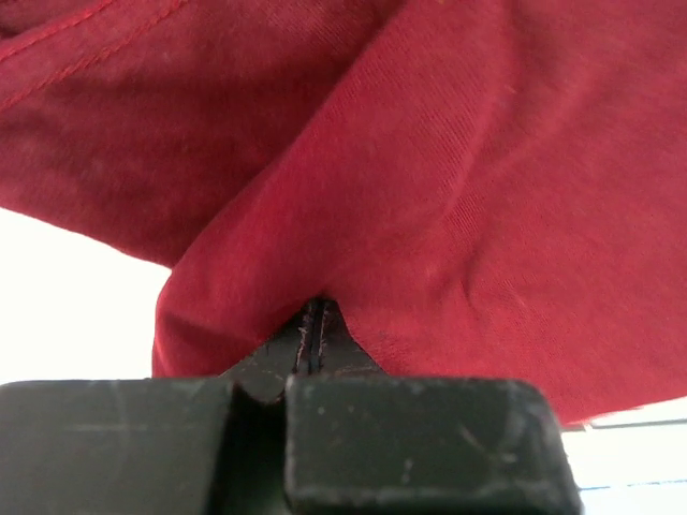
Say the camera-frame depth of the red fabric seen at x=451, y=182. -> It's roughly 11.8 centimetres from the lens.
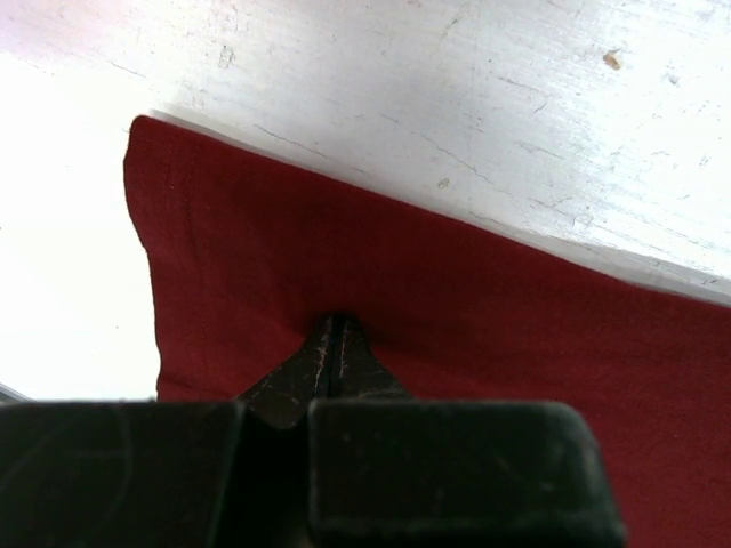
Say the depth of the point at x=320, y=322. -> It's roughly 14.0 centimetres from the lens.
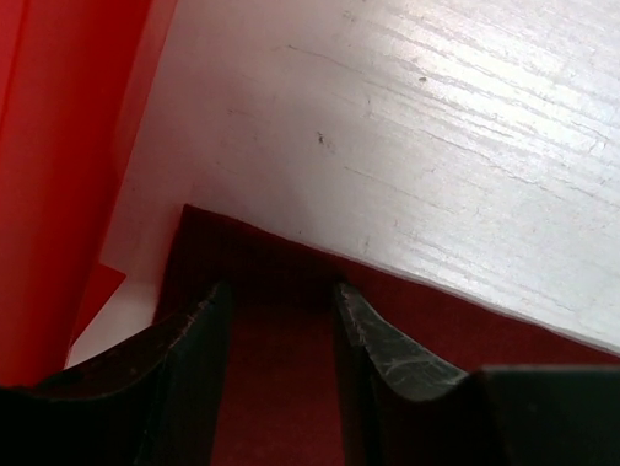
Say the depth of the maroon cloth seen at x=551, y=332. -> It's roughly 15.4 centimetres from the lens.
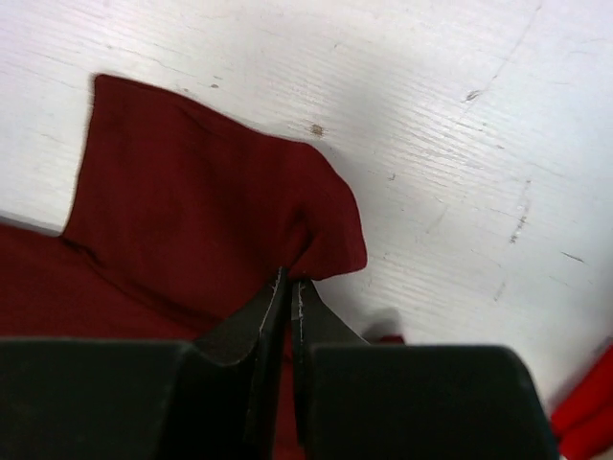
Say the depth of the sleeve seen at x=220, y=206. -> It's roughly 20.1 centimetres from the lens.
